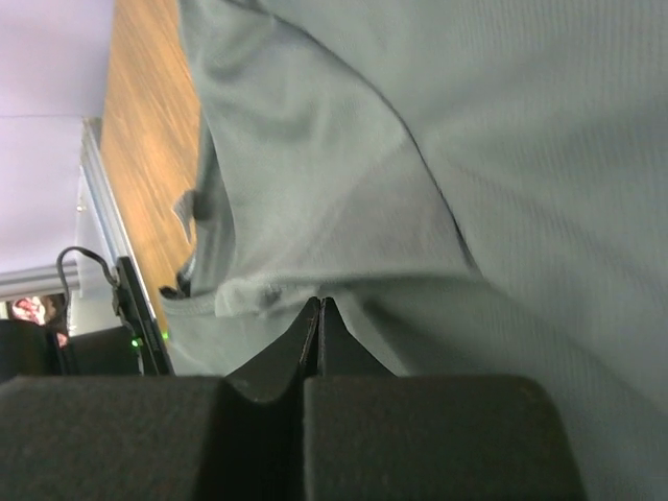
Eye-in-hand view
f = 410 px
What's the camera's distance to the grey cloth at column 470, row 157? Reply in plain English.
The grey cloth at column 470, row 157 has a depth from the camera of 106 millimetres.
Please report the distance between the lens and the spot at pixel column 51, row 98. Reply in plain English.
The camera sees the spot at pixel column 51, row 98 at a depth of 447 millimetres.
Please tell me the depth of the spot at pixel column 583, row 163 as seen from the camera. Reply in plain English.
The spot at pixel column 583, row 163 is at a depth of 89 millimetres.
